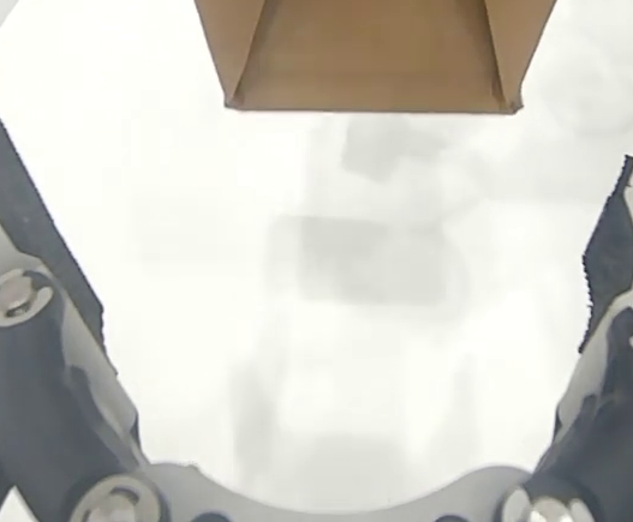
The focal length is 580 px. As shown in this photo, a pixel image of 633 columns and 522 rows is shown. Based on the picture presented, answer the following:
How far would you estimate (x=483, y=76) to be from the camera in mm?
136

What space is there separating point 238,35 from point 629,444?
0.352 ft

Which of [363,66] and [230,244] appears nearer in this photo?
[363,66]

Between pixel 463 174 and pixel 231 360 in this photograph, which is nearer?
pixel 231 360

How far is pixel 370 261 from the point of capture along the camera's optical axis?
13.91 inches

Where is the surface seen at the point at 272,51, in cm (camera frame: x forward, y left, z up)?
(13.6, 1.1, 5.1)

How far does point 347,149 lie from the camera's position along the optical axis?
383mm

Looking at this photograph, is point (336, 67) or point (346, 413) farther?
point (346, 413)

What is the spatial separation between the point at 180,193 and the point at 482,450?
22.8cm

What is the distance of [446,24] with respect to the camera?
0.426 ft

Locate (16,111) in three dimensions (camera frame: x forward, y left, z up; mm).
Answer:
(390, 209, 102)

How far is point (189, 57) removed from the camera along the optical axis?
1.352 ft

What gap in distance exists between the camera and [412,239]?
14.14 inches

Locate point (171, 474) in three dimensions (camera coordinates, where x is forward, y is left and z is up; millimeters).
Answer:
(71, 16, -24)

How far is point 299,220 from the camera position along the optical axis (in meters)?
0.36

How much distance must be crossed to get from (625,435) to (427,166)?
1.047 ft

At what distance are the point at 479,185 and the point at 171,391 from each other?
22.3cm

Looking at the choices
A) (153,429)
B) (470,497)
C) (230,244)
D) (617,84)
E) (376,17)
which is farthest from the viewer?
(617,84)

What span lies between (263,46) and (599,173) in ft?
1.05

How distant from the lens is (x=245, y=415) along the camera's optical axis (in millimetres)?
320

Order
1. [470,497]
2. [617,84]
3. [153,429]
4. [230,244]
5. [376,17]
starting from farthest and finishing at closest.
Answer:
1. [617,84]
2. [230,244]
3. [153,429]
4. [376,17]
5. [470,497]

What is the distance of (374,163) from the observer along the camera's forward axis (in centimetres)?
37.9

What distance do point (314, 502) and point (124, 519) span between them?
0.26m
